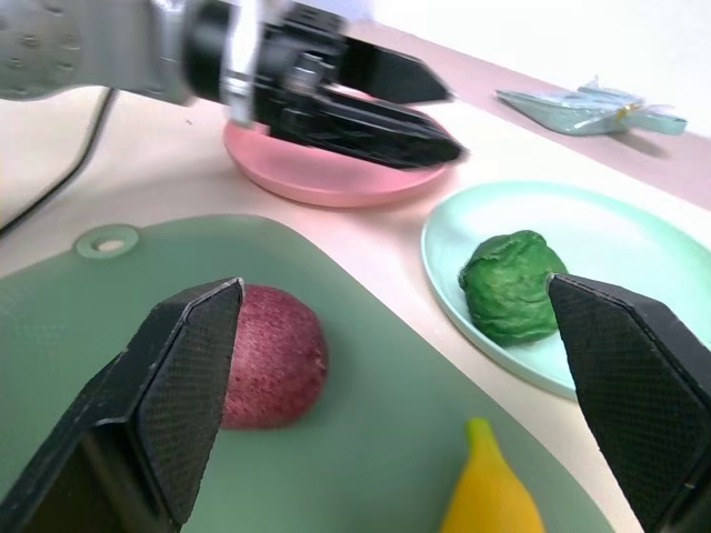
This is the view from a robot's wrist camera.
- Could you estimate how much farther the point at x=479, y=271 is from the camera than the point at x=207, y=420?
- The point at x=479, y=271 is 148 millimeters farther back.
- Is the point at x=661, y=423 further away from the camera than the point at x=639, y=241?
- No
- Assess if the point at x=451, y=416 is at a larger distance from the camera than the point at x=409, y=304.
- No
